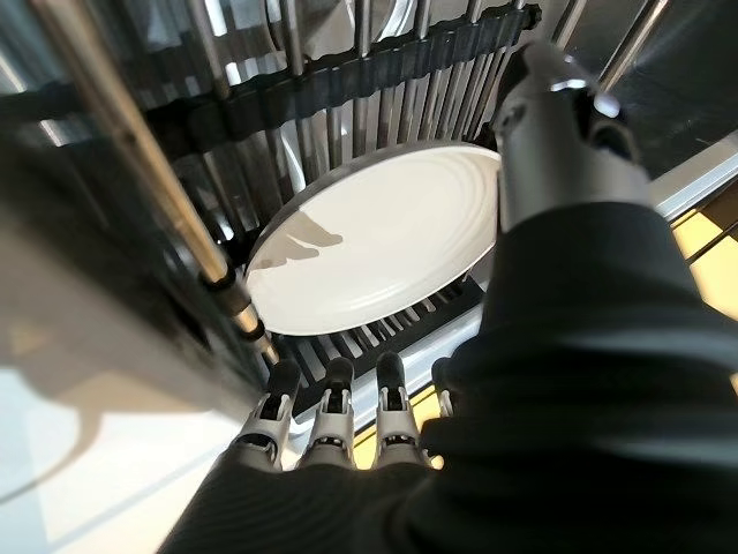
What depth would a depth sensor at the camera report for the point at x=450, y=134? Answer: Looking through the camera, the point at x=450, y=134 is about 23 cm away.
